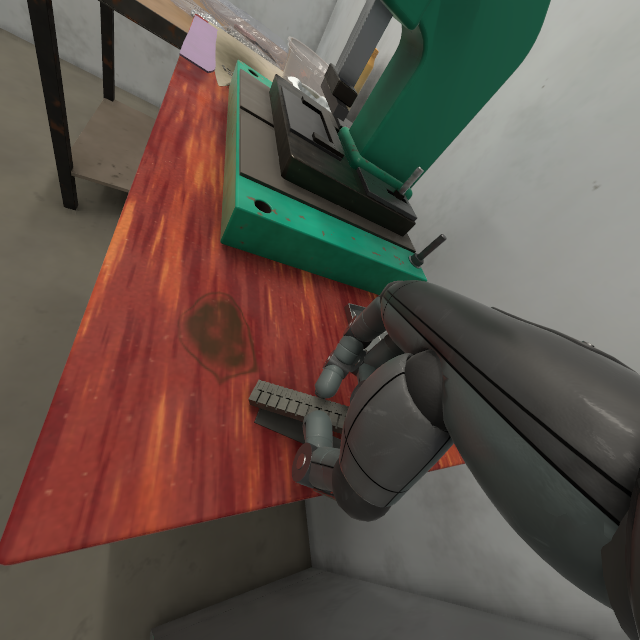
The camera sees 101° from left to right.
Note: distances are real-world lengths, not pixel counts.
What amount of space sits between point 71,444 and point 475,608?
2.007ft

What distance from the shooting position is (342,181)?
307 millimetres

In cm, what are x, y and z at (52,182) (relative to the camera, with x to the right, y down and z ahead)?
(-98.2, -50.5, 96.3)

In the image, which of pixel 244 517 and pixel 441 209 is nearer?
pixel 441 209

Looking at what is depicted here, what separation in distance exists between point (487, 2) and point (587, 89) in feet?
0.96

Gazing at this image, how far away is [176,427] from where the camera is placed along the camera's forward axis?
0.524 feet

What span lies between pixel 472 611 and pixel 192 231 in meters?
0.67

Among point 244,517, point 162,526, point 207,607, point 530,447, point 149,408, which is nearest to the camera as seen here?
point 530,447

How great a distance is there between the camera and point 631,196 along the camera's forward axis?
0.34 metres

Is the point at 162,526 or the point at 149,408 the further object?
the point at 149,408

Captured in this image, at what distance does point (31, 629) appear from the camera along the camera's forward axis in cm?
48.8

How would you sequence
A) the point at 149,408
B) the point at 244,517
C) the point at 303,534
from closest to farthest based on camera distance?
the point at 149,408 < the point at 244,517 < the point at 303,534

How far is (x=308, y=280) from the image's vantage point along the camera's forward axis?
300 mm

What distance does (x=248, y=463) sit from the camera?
170 millimetres

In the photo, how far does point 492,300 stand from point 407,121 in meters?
0.32

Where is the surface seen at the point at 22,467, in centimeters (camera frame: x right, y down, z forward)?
(-66.0, 32.7, 58.1)

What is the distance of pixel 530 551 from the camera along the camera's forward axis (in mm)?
372

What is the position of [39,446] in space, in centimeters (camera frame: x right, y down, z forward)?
(-13.5, 6.1, 12.7)

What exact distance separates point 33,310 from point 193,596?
854mm

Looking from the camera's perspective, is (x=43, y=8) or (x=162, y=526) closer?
(x=162, y=526)

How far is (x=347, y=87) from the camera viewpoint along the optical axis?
0.30 metres

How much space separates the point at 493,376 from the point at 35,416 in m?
0.95

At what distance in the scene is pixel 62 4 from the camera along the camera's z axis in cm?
119.4
